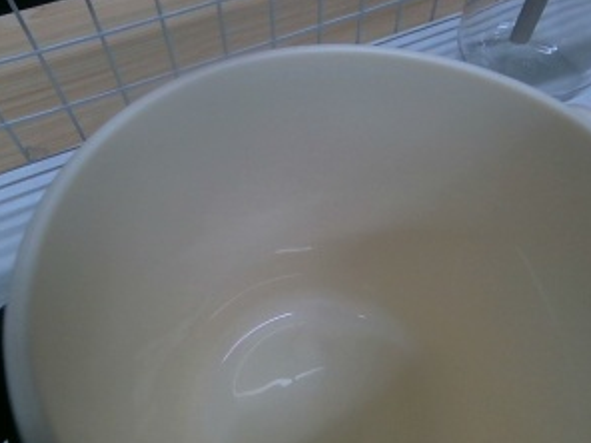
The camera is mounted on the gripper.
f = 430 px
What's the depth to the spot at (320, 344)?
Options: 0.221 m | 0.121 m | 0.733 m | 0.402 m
0.121 m

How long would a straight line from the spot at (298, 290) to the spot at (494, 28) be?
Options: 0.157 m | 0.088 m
0.157 m

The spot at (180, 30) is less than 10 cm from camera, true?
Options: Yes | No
No

